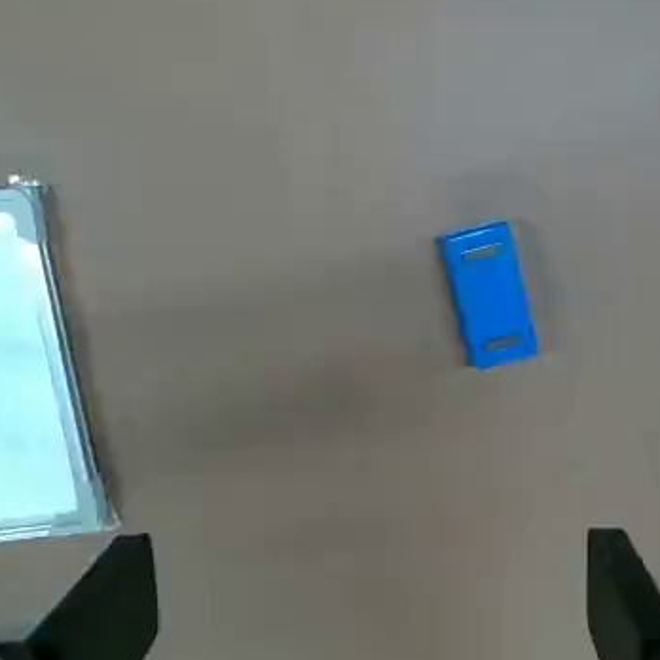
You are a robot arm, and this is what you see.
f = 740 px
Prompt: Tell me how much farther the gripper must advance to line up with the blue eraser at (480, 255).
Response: 0.412 m

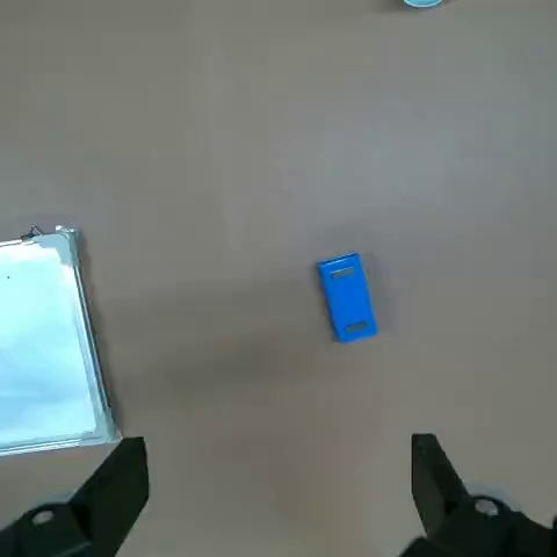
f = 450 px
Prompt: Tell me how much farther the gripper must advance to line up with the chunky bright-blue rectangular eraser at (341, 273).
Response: 0.417 m

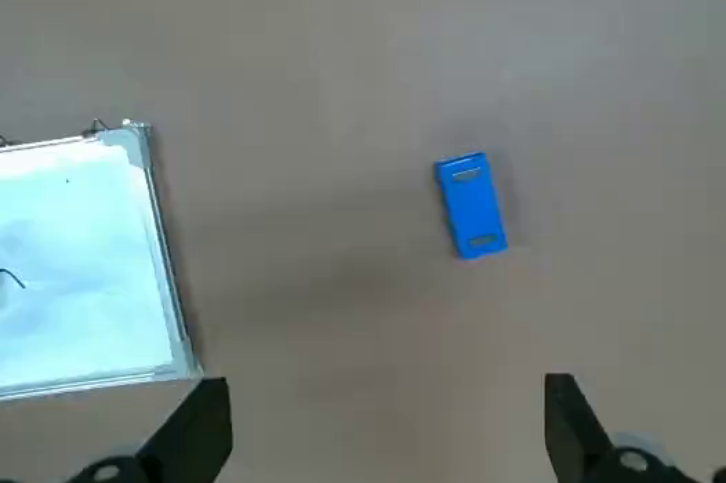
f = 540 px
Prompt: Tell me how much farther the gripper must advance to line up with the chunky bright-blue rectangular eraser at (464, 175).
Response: 0.414 m

